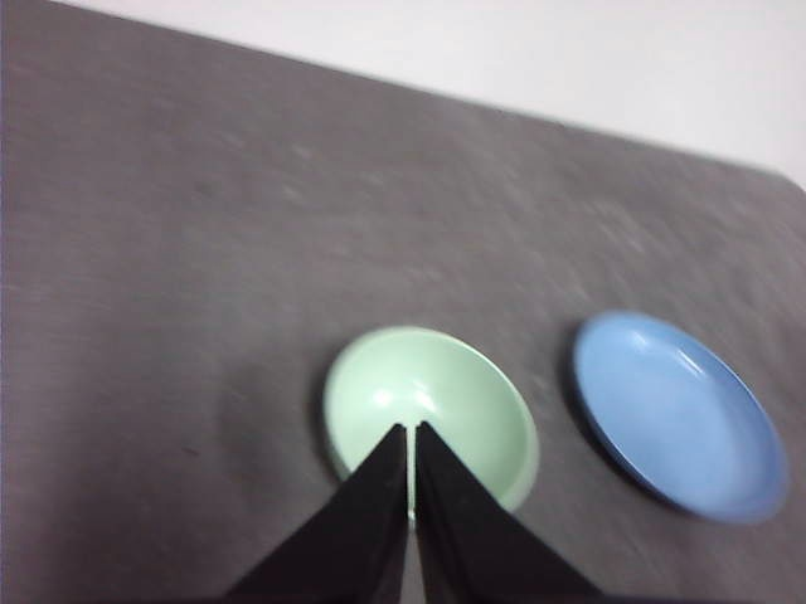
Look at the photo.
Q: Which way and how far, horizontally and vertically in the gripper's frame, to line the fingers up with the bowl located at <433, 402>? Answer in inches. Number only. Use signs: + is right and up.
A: 0.6, -5.4
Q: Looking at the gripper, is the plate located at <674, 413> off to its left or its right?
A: right
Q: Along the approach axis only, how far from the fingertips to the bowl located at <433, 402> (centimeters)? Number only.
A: 24.8
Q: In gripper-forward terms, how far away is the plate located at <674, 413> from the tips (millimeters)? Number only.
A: 333
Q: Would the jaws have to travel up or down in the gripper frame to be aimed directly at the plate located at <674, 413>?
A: down
